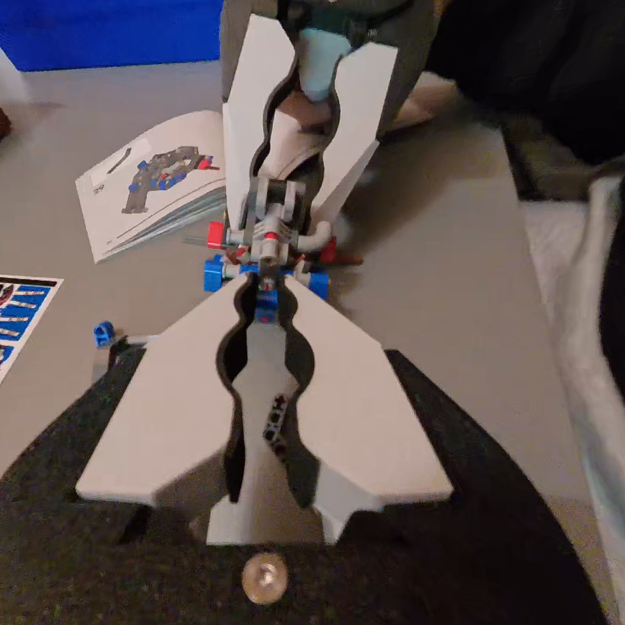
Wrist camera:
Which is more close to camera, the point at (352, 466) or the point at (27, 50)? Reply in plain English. In the comparison between the point at (352, 466) and the point at (27, 50), the closer to the camera is the point at (352, 466).
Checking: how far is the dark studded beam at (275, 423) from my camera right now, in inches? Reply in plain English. The camera sees the dark studded beam at (275, 423) at a depth of 6.6 inches.
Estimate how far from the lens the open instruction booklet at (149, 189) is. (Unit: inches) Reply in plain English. The photo places the open instruction booklet at (149, 189) at a depth of 10.0 inches.
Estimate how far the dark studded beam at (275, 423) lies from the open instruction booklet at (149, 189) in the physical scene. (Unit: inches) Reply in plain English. A straight line from the open instruction booklet at (149, 189) to the dark studded beam at (275, 423) would be 7.5 inches long.
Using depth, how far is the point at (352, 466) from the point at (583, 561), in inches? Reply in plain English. The vector from the point at (352, 466) to the point at (583, 561) has a length of 5.0 inches.
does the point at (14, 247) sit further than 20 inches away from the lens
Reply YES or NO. NO
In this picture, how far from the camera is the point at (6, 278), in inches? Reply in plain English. The range from the camera to the point at (6, 278) is 9.1 inches.
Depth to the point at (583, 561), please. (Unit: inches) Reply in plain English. Along the camera's viewing axis, the point at (583, 561) is 5.6 inches out.
